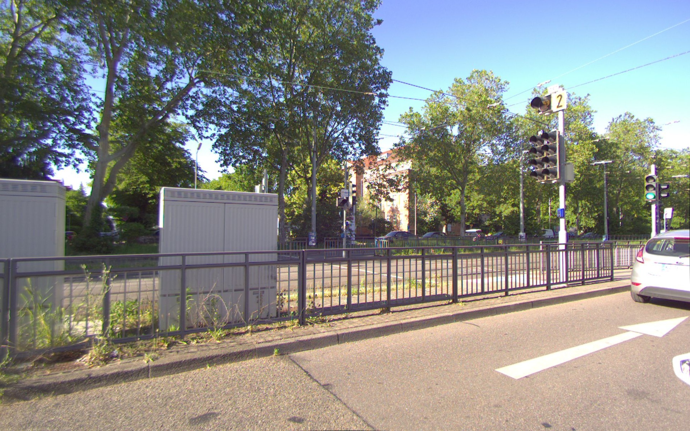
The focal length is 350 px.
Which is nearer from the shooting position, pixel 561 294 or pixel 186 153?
pixel 561 294

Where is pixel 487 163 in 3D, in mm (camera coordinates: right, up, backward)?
(17442, 6497, -44092)

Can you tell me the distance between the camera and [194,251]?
4.26 meters

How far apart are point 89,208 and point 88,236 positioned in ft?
4.70

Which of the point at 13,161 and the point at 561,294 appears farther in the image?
the point at 13,161

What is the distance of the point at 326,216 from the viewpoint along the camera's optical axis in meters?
26.8

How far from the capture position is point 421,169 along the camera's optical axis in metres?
38.9

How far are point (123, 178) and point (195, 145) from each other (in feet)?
30.7

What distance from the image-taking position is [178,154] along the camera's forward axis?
136 feet

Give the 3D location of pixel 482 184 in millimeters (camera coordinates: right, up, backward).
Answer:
(16711, 4044, -43935)

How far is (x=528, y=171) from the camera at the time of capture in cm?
845

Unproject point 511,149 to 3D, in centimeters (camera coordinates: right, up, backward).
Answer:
(1956, 785, -4225)

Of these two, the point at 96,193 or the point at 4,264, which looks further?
the point at 96,193

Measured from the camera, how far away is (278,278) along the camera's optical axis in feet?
29.8

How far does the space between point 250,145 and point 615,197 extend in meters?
62.2

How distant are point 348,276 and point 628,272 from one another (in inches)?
233

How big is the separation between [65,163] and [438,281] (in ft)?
72.3

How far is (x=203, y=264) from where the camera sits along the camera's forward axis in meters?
4.04

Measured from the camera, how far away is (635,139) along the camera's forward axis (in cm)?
5000

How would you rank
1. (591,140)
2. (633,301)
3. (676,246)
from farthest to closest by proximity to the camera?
(591,140)
(676,246)
(633,301)

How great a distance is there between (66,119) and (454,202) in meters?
52.5

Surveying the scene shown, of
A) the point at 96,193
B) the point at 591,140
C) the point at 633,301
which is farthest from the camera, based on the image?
the point at 591,140

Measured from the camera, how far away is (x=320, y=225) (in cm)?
2560
